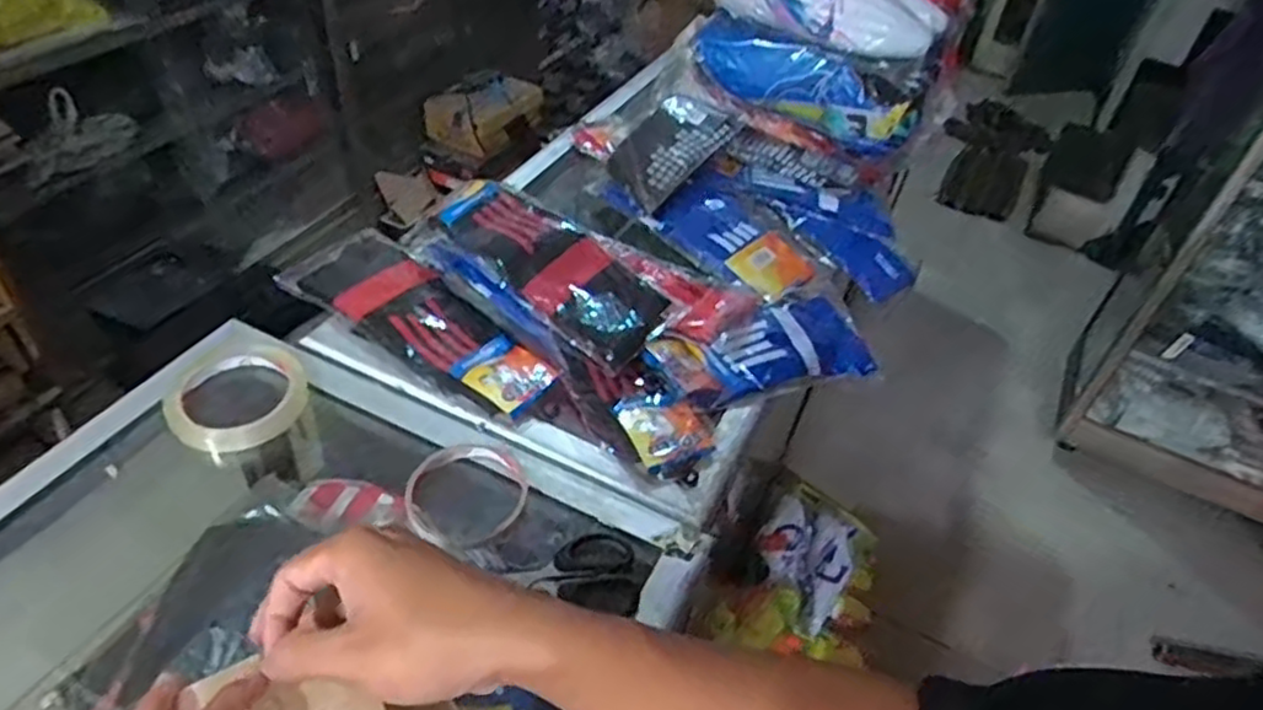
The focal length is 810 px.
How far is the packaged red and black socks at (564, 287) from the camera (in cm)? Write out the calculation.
Edges: (457, 194), (644, 341)
Real size ≈ 21.3 cm
Size in the image = √((644 - 457)² + (341 - 194)²) = 238 px
Depth = focal length · real size / size in the image = 810 · 21.3 / 238 = 72.5 cm
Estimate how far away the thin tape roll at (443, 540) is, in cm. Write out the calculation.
Edges: (402, 498), (527, 498)
Real size ≈ 8.9 cm
Size in the image = 527 - 402 = 125 px
Depth = focal length · real size / size in the image = 810 · 8.9 / 125 = 57.7 cm
